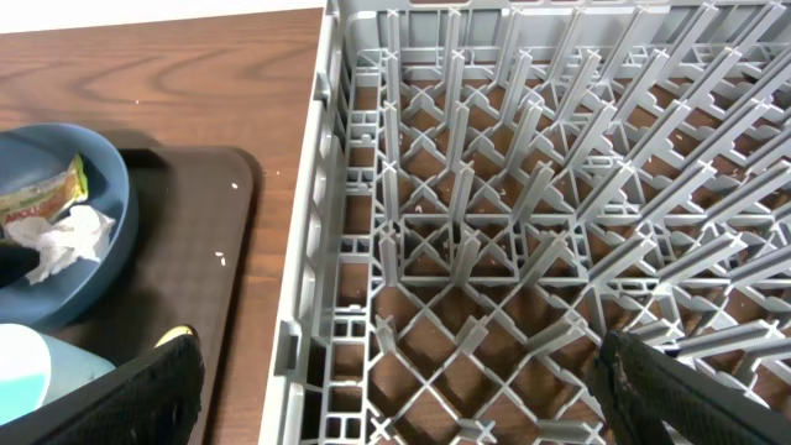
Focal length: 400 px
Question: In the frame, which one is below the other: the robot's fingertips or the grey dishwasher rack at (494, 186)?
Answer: In the frame, the robot's fingertips are below the grey dishwasher rack at (494, 186).

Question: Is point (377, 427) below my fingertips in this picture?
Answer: Yes.

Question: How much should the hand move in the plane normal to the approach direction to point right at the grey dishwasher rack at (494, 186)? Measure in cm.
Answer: Move 8.8 centimeters to the right and 4.7 centimeters down.

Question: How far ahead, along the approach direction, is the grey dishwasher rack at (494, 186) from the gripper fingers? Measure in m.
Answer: 0.260 meters from the fingertips.

